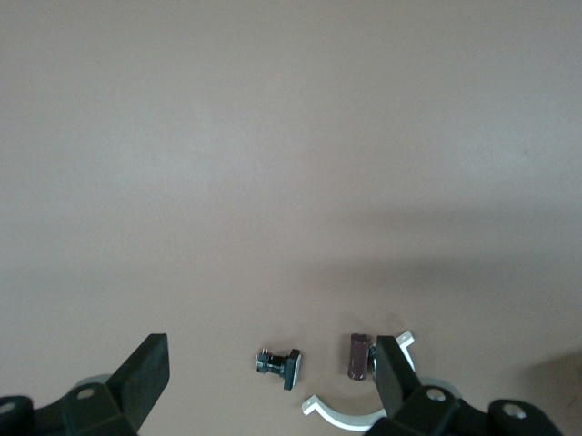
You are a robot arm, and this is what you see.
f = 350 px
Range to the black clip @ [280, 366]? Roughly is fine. About 52 cm
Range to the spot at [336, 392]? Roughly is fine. About 54 cm
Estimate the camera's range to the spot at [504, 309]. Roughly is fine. About 52 cm
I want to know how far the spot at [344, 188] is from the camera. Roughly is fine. About 51 cm
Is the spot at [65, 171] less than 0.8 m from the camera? Yes
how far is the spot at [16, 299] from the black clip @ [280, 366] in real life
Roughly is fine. About 42 cm
